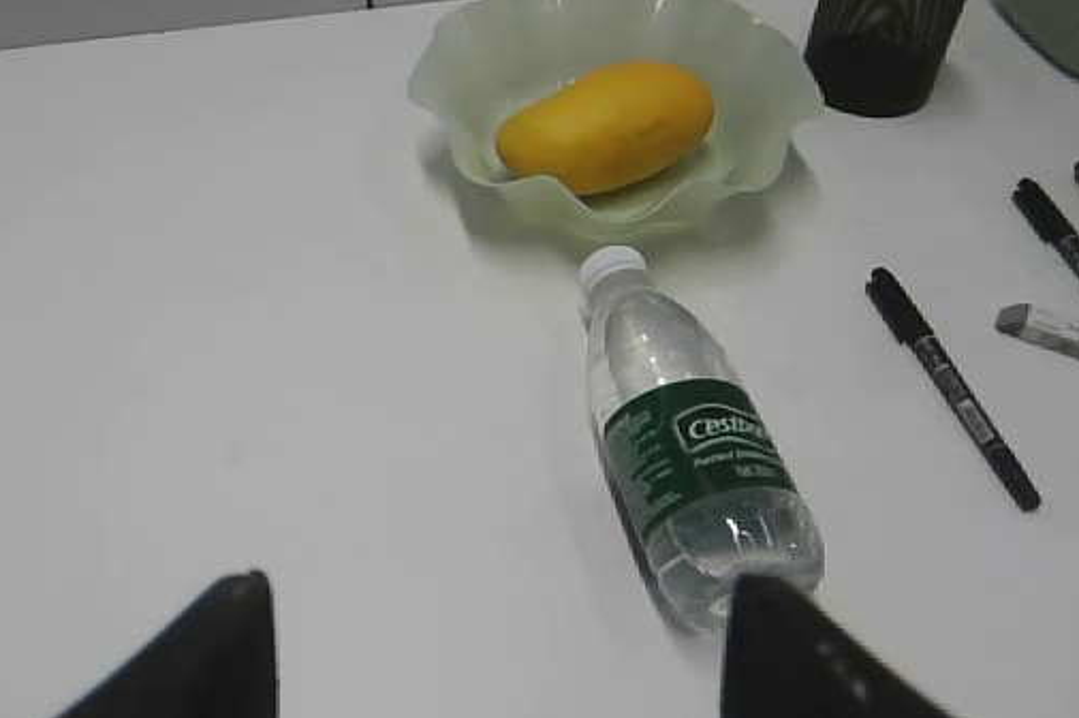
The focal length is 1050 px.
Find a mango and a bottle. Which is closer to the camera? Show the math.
Mango: pixel (612, 129), depth ≈ 53.1 cm
Bottle: pixel (716, 511), depth ≈ 36.8 cm
Comparison: 36.8 < 53.1
Closer: bottle
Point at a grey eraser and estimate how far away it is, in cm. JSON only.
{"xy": [1011, 319], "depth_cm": 49.7}
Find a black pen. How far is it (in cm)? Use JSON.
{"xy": [887, 293], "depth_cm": 50.5}
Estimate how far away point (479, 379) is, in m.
0.474
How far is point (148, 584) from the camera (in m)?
0.399
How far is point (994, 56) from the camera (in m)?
0.665
